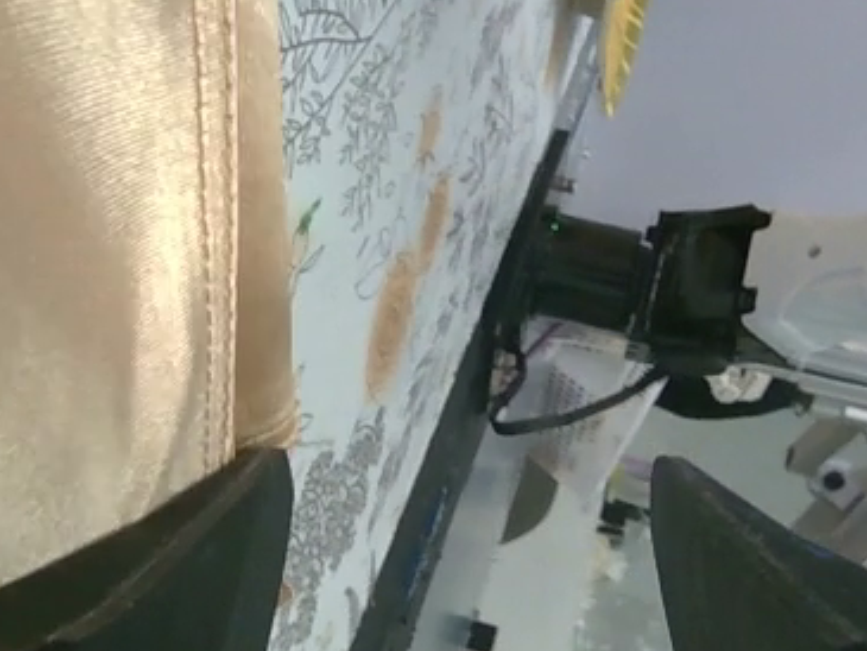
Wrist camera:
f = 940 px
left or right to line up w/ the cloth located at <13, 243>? Going by the photo, left.
